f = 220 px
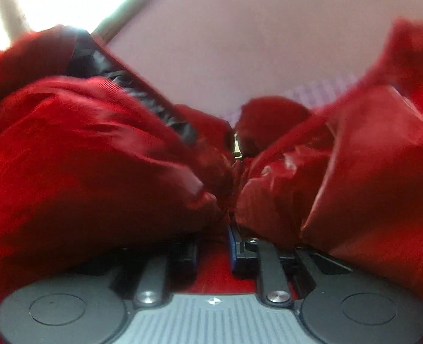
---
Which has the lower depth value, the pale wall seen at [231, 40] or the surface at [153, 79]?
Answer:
The pale wall seen at [231, 40]
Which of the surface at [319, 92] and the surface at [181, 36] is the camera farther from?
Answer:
The surface at [181, 36]
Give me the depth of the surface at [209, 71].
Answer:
16.9 in
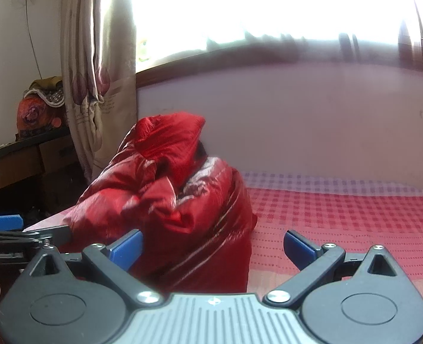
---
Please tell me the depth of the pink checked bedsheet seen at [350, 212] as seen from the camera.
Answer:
14.9 in
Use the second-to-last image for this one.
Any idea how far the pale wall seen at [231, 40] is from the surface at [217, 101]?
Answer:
5.7 in
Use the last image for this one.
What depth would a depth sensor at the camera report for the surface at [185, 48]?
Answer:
28.0 in
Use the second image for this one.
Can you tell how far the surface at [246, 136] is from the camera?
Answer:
24.8 in
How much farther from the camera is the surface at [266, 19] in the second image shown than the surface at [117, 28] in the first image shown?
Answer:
4.5 in
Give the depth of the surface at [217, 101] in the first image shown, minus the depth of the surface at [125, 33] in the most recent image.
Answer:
-9.5 in
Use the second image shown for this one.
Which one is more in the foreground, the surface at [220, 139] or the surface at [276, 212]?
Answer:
The surface at [276, 212]
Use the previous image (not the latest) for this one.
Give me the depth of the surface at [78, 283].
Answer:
2.2 in
